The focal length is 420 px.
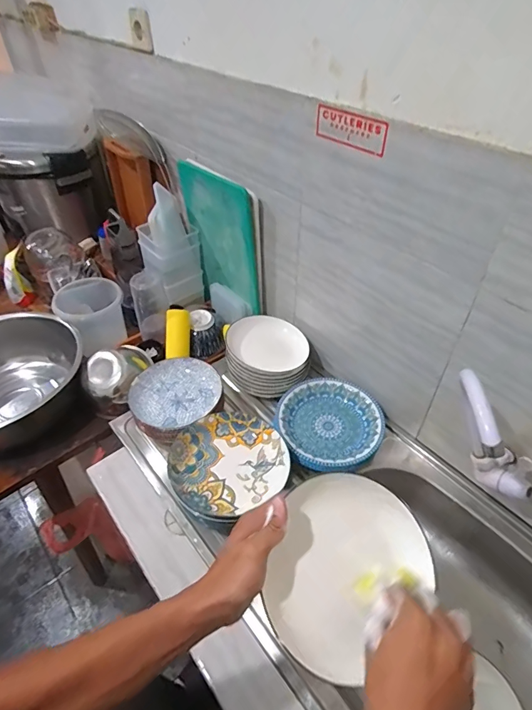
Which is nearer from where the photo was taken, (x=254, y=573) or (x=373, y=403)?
(x=254, y=573)

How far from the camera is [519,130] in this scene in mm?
506

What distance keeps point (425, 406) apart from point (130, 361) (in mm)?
681

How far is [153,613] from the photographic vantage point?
1.302 feet

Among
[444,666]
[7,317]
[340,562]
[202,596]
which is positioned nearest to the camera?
[444,666]

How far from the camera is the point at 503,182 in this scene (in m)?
0.55

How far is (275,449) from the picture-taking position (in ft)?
2.69

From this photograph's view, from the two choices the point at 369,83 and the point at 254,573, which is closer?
the point at 254,573

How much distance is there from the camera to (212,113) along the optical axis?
3.193 ft

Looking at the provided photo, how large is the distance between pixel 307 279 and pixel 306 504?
0.60 m

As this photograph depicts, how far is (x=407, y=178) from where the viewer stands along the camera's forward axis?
630 mm

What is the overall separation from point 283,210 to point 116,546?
48.84 inches

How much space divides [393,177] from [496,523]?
0.66 metres

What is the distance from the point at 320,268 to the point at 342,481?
549 mm

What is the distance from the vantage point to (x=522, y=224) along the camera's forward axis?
549 mm

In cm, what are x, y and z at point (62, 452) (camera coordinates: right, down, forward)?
(-46.6, 22.5, 95.4)

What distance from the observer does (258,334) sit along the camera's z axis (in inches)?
38.64

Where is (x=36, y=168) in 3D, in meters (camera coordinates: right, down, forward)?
(-0.727, -0.592, 1.317)

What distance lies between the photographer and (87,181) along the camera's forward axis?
1385 millimetres

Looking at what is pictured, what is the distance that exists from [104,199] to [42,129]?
27.0 cm

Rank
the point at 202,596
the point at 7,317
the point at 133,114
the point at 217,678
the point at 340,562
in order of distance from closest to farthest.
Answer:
the point at 202,596 < the point at 340,562 < the point at 217,678 < the point at 7,317 < the point at 133,114

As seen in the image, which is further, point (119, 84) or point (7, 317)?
point (119, 84)

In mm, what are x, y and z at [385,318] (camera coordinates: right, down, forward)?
(247, -74, 856)
